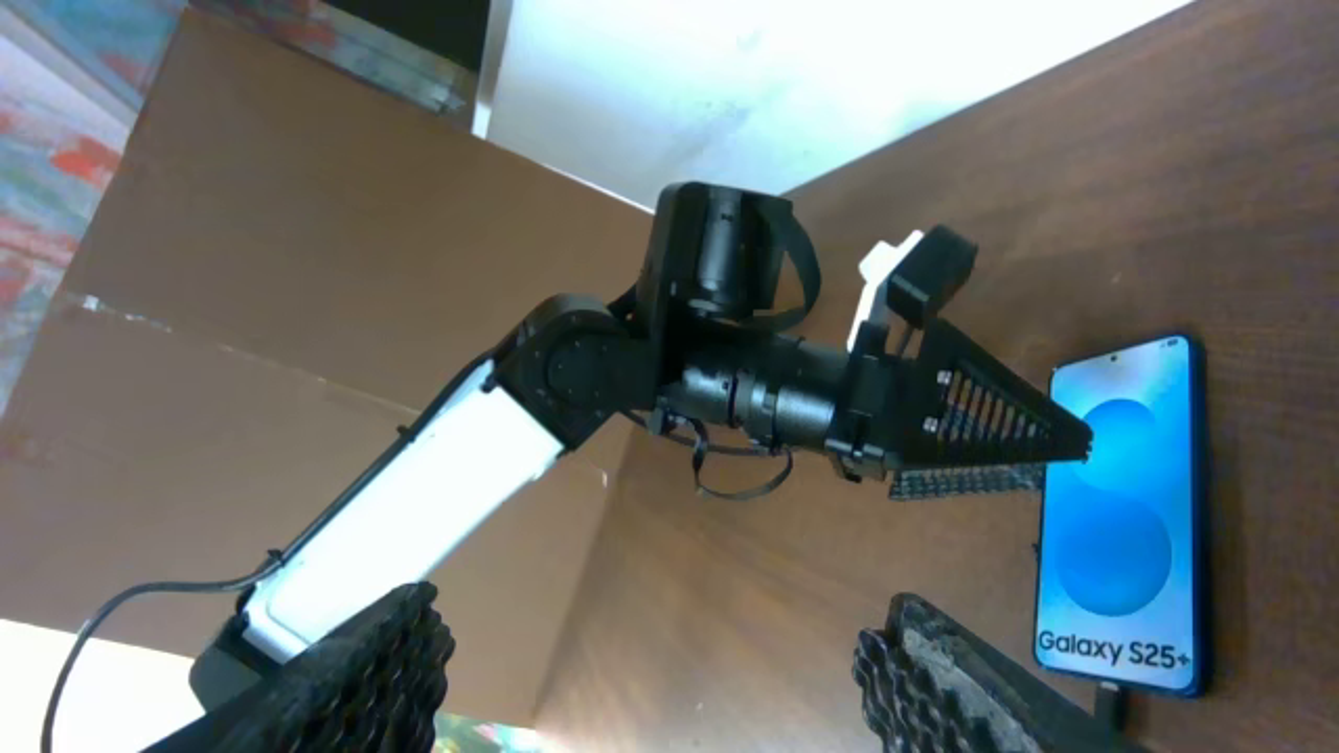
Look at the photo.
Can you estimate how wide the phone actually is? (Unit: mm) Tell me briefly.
Best guess: 71 mm.

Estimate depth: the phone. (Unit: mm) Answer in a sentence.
The camera is 301 mm from the phone.

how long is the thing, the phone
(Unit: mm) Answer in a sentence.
My estimate is 155 mm.

